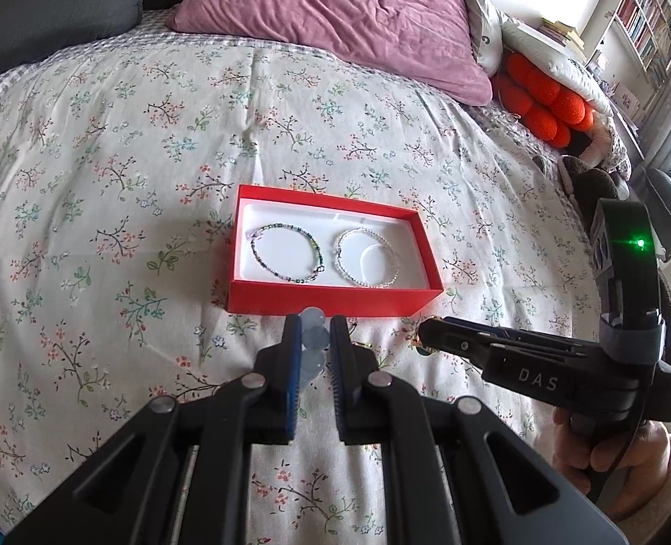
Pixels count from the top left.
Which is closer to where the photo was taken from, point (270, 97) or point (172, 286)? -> Point (172, 286), I think.
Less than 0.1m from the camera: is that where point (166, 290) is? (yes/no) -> no
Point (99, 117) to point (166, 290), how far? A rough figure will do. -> Just about 0.29m.
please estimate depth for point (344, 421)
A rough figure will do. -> Maybe 0.07m.
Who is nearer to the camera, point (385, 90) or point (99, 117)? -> Point (99, 117), I think.
